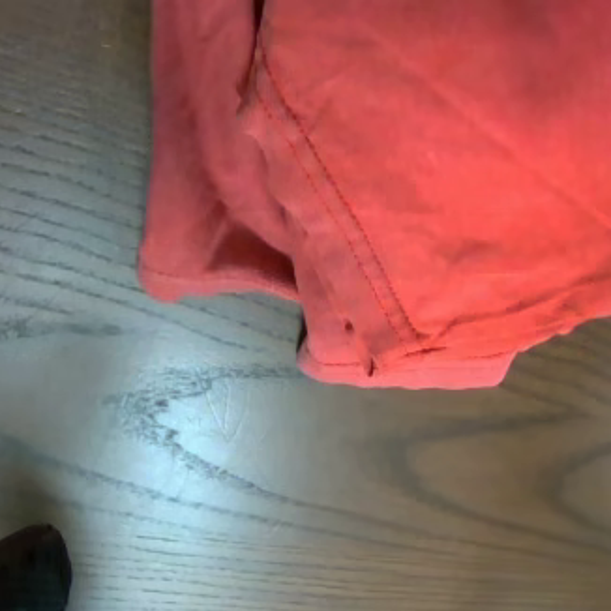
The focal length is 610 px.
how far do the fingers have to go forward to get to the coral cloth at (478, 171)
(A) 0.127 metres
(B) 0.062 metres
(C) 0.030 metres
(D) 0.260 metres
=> A
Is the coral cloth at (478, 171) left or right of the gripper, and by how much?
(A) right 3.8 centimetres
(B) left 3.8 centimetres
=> A
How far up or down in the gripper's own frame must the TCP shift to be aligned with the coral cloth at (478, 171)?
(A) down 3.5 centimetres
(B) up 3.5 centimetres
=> B
